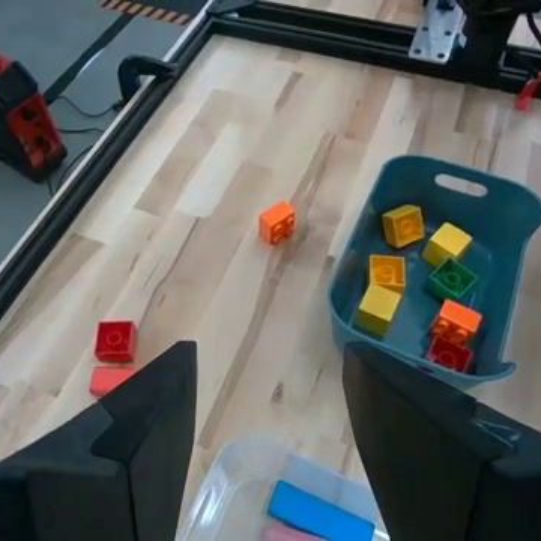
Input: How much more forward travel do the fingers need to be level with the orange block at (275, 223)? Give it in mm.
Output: 378 millimetres
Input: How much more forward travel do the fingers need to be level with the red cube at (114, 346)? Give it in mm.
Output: 291 millimetres
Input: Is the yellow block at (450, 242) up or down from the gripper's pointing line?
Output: Down
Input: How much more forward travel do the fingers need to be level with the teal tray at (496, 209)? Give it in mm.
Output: 354 millimetres
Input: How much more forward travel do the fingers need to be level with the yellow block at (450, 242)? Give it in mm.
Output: 345 millimetres
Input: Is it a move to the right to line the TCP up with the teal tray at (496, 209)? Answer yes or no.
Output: Yes
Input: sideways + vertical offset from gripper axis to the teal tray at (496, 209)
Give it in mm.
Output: Right 241 millimetres; down 42 millimetres
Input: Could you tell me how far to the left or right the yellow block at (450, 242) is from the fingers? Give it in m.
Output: Right 0.198 metres
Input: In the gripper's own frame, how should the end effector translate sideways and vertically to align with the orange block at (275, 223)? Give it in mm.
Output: Right 36 millimetres; down 62 millimetres
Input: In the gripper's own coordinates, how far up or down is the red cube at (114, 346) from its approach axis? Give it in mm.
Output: Down 153 millimetres
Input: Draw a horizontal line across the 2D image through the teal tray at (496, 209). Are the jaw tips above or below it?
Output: Below
